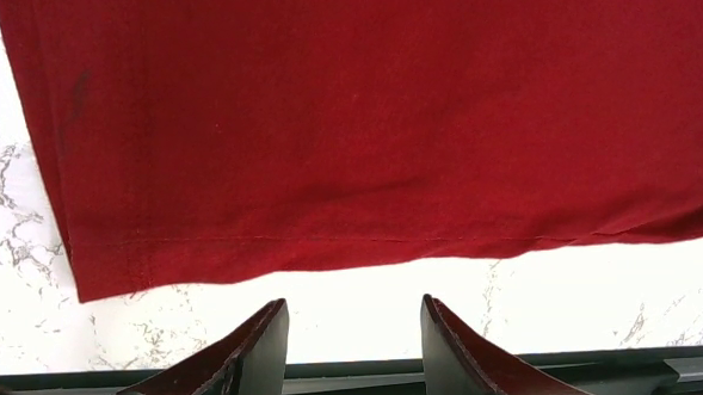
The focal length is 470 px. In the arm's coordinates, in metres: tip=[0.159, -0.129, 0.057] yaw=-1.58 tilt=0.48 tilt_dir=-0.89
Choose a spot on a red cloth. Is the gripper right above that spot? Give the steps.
Red cloth: at (239, 122)
Spot straight below the gripper: (306, 236)
Error right in the image ~ -0.020 m
Error up in the image ~ 0.049 m
Image right, in the arm's axes = (cos(yaw), sin(yaw)) = (cos(-1.58), sin(-1.58)) = (-0.009, -1.000)
Image up, in the arm's axes = (-sin(yaw), cos(yaw)) = (1.000, -0.009)
Move = error right * image right + error up * image up = -0.020 * (-0.009, -1.000) + 0.049 * (1.000, -0.009) = (0.049, 0.020) m
New position = tip + move = (0.159, -0.129) + (0.049, 0.020) = (0.208, -0.109) m
Length of the move = sqrt(0.049**2 + 0.020**2) = 0.053 m
Lined up (within 0.02 m)? 0.053 >= 0.02, so no
